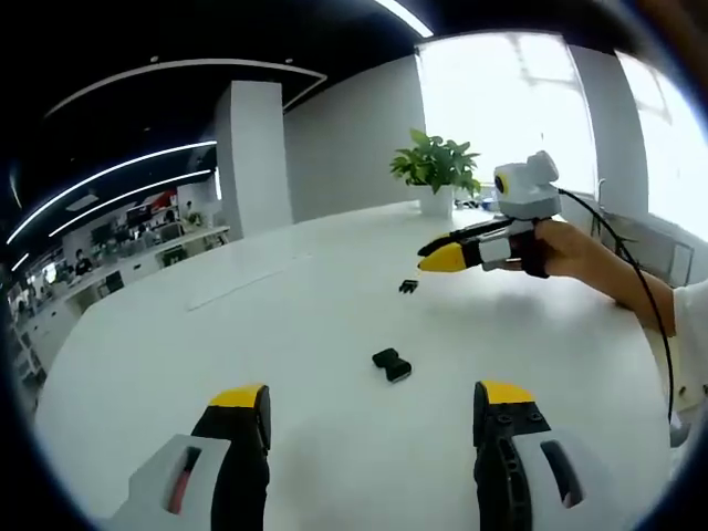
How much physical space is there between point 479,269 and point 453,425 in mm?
270

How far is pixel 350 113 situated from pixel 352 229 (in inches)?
103.75

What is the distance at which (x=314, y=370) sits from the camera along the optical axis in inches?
7.03

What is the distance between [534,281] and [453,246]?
0.567ft

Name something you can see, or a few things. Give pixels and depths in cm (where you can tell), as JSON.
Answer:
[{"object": "potted plant", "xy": [437, 166], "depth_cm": 78.1}, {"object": "cable", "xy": [634, 263]}, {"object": "white table", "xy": [221, 332], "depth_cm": 23.7}]

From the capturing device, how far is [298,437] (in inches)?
4.69

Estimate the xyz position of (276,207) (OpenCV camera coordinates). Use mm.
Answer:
(-1057, -834, 2595)

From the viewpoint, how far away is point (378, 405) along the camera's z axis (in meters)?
0.141

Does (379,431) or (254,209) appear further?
(254,209)

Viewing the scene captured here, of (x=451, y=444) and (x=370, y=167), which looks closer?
(x=451, y=444)

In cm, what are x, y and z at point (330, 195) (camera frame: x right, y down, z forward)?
(-47.9, -115.9, 317.4)

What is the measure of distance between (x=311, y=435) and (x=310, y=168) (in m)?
3.677

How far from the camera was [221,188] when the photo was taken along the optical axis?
242.5 cm

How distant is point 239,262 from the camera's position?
508 mm

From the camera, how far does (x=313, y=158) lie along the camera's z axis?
314.2cm

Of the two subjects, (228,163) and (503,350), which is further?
(228,163)

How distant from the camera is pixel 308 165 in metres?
3.267

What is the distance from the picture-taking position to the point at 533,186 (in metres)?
0.187
